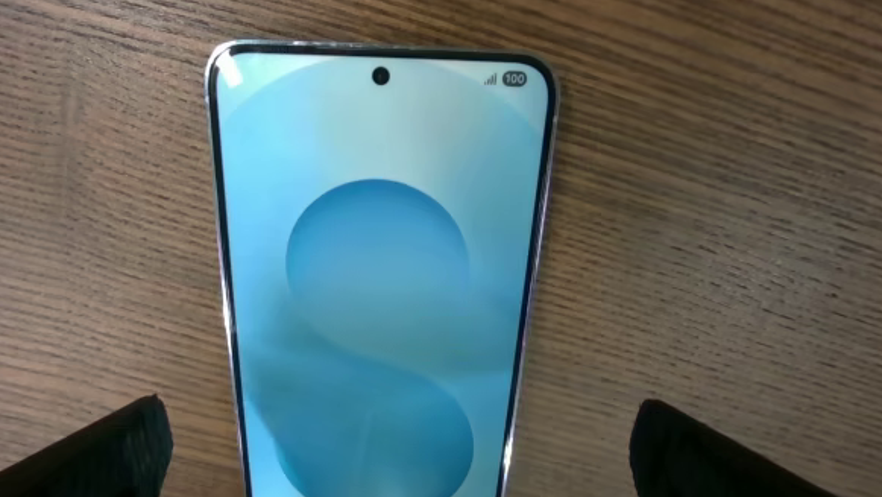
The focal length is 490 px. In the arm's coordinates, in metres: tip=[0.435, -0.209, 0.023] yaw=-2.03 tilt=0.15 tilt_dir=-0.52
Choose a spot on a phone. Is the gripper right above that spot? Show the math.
Phone: pixel (381, 143)
Where the gripper would land: (403, 360)
Gap right in the picture: about -0.005 m
Gap up in the picture: about 0.051 m
Picture right, in the arm's axes = (cos(yaw), sin(yaw)) = (cos(-2.03), sin(-2.03)) = (-0.443, -0.896)
Picture up, in the arm's axes = (-sin(yaw), cos(yaw)) = (0.896, -0.443)
Move = gap right * picture right + gap up * picture up = -0.005 * (-0.443, -0.896) + 0.051 * (0.896, -0.443) = (0.048, -0.018) m
Target = tip + move = (0.435, -0.209) + (0.048, -0.018) = (0.483, -0.227) m
Length of the move = sqrt(0.048^2 + (-0.018)^2) = 0.051 m
Lined up (within 0.02 m)? 0.051 >= 0.02, so no
